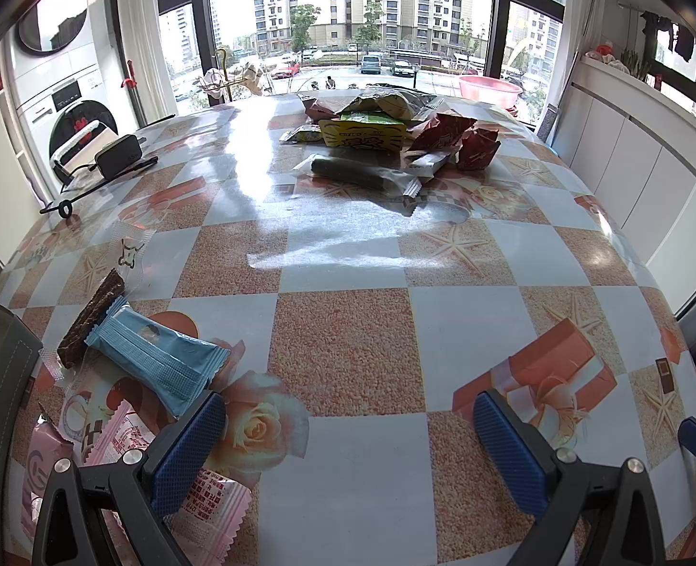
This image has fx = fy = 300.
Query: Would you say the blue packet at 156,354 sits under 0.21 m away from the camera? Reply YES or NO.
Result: YES.
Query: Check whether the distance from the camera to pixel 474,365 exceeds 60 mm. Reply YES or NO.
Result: YES.
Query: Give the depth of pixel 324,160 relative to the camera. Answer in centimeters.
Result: 21.1 cm.
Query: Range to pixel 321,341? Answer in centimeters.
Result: About 12.7 cm.
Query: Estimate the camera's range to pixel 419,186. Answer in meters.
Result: It's 0.197 m away.
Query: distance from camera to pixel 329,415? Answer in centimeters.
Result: Looks like 10.5 cm.
